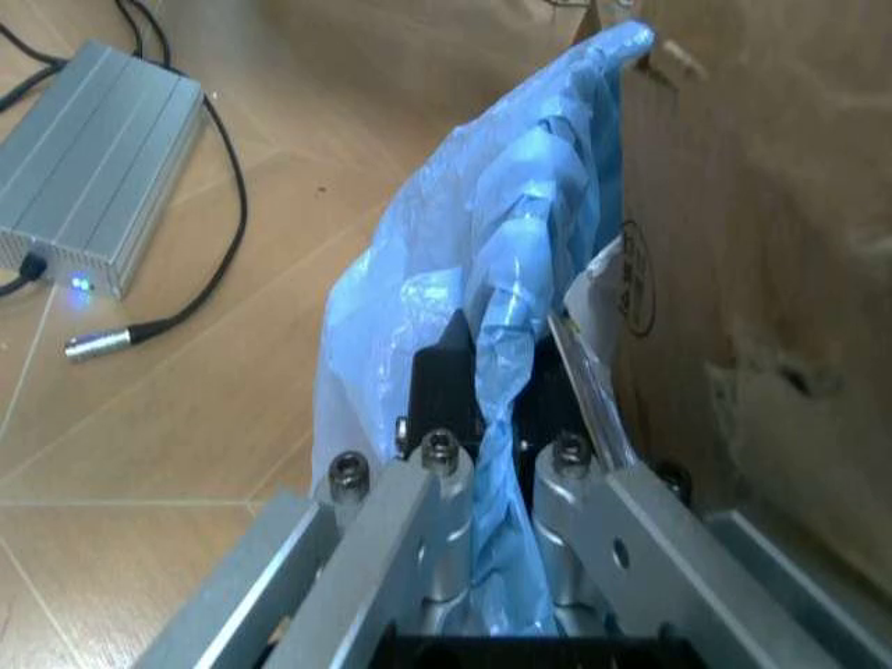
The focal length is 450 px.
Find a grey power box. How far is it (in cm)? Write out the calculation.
Pixel: (98, 160)
Opposite edges: (46, 251), (138, 59)
Size in pixels = sqrt((138 - 46)^2 + (251 - 59)^2) = 213 px
Actual size ≈ 24.3 cm
Distance = focal length * actual size / size in pixels = 450 * 24.3 / 213 = 51.3 cm
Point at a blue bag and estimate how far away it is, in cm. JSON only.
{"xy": [406, 321], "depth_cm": 14.5}
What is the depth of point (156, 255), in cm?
50.3
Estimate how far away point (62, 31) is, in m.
0.60
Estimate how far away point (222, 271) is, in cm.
52.0
